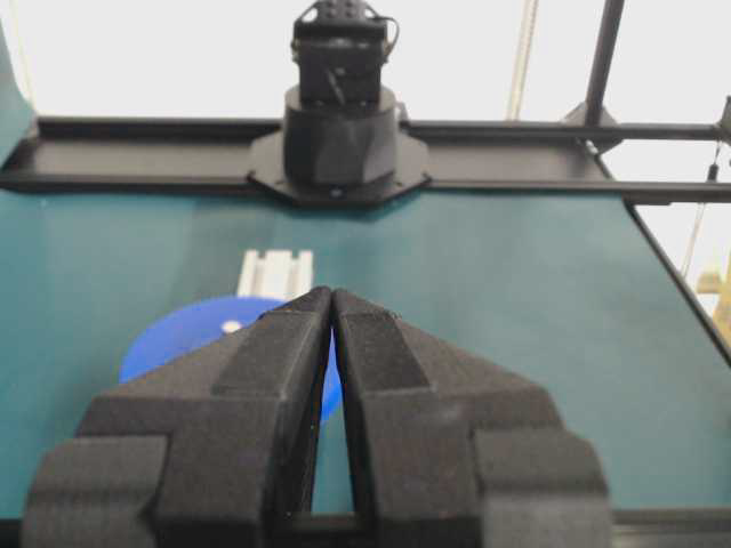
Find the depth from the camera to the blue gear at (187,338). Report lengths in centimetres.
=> The depth is 54.6 cm.
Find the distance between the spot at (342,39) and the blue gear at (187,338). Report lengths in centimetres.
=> roughly 38.6 cm
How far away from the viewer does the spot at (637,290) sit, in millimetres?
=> Approximately 690 mm.
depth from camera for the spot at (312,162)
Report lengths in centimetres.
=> Somewhere near 82.2 cm.
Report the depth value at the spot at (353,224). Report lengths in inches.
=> The spot at (353,224) sits about 31.3 in away.
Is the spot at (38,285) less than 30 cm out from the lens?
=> No
